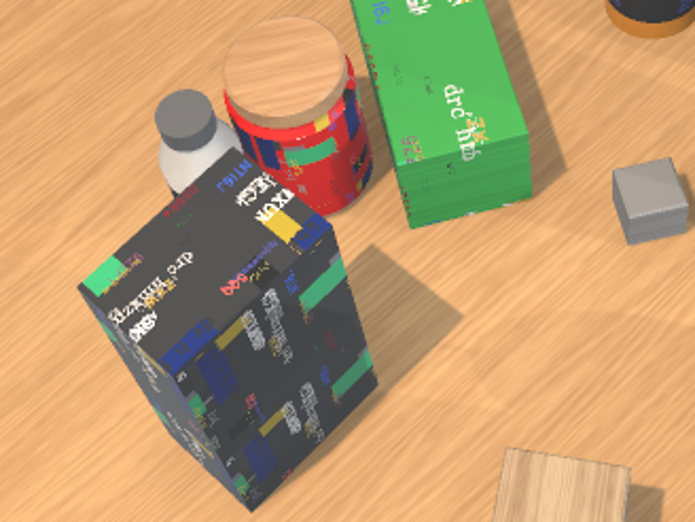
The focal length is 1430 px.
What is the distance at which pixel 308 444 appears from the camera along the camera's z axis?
73.5 centimetres

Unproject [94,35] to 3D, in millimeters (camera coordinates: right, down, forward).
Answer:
(-162, -145, 906)

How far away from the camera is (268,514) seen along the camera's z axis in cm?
73.2

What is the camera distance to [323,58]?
73.9 cm

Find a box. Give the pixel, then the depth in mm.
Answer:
(238,325), 605 mm

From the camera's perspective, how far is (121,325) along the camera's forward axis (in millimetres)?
603

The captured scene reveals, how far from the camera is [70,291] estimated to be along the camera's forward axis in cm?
81.4

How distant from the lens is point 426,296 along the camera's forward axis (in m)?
0.78

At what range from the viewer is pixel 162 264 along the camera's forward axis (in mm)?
615

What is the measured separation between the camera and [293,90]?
28.79 inches

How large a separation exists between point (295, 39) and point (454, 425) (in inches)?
8.56

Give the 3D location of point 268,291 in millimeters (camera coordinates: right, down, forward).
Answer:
(-34, 13, 607)
